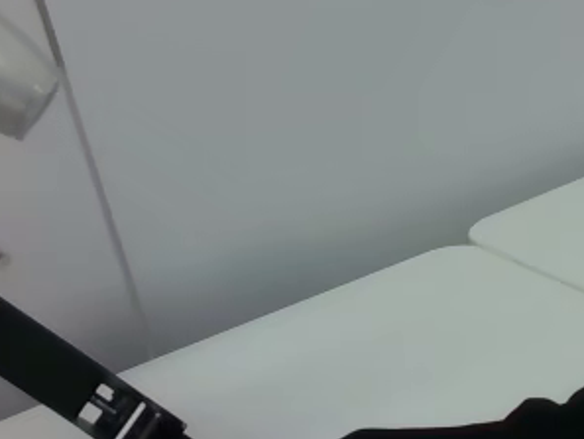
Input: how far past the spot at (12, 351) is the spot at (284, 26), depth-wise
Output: 31.6 centimetres
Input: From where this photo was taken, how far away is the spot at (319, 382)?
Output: 66.5 centimetres
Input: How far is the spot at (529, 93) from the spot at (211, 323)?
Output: 28.4 centimetres
